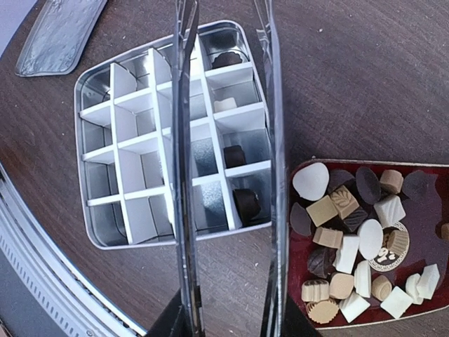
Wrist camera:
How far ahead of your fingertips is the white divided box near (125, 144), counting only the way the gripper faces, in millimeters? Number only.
125
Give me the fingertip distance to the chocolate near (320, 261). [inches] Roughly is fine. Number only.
5
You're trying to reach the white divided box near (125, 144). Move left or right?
left
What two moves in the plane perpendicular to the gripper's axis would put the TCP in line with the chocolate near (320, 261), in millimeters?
79 to the right and 64 down
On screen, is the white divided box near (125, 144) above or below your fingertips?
above
